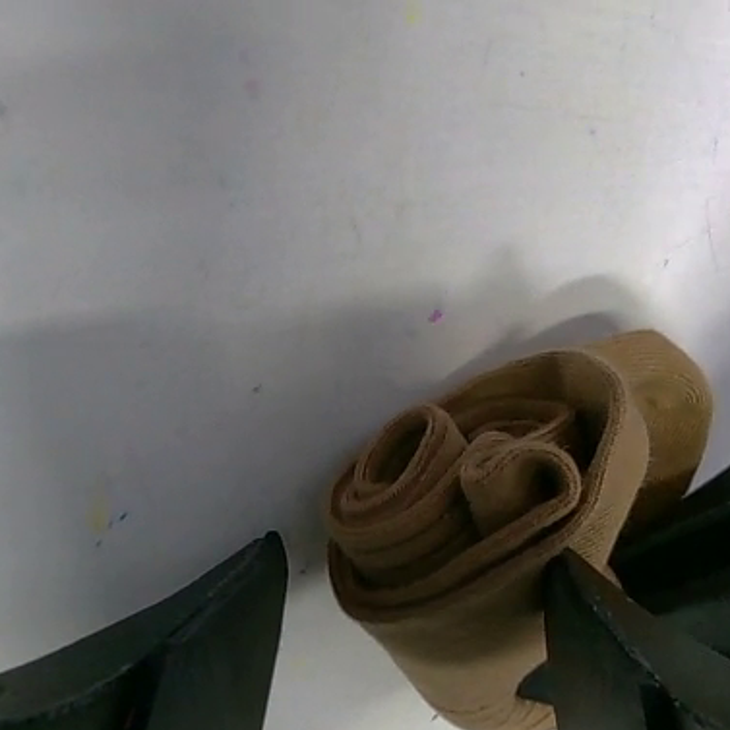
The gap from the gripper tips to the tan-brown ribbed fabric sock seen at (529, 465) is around 3.1cm.
